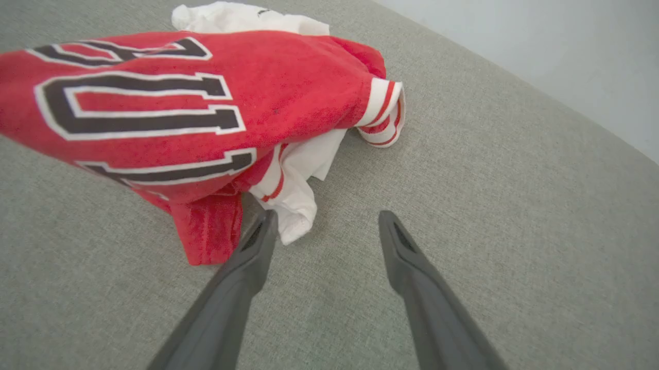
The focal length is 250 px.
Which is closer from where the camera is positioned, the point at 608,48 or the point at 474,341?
the point at 474,341

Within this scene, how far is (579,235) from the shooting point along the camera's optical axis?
200mm

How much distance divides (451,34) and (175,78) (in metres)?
0.499

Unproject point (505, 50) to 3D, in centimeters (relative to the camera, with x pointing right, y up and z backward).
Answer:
(29.2, 26.0, -41.4)

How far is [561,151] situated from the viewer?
0.242m

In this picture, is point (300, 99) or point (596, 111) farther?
point (596, 111)

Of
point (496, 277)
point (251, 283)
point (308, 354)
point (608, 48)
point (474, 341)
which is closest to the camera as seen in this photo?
point (474, 341)

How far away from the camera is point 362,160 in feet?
0.627

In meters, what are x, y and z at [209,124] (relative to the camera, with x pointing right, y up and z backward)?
(-0.046, 0.030, -0.094)

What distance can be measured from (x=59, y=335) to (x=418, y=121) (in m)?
0.288

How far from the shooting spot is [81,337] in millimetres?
137

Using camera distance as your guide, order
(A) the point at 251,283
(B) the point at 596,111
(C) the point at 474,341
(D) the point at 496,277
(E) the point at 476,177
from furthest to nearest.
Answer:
(B) the point at 596,111 → (E) the point at 476,177 → (D) the point at 496,277 → (A) the point at 251,283 → (C) the point at 474,341

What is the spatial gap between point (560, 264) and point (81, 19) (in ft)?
1.487

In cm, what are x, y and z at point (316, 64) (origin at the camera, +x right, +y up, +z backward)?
(-0.7, 6.7, -12.0)

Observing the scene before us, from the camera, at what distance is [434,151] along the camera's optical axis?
20.7 centimetres

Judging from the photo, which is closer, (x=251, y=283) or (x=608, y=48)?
(x=251, y=283)

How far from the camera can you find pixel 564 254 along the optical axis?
0.621 feet

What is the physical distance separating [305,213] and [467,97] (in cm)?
21.7

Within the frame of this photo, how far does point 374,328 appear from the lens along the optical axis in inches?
5.94

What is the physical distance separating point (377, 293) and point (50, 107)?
0.549 ft

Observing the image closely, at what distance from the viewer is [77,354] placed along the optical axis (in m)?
0.134

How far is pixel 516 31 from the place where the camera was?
38.7cm

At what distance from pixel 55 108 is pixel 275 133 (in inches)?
2.79
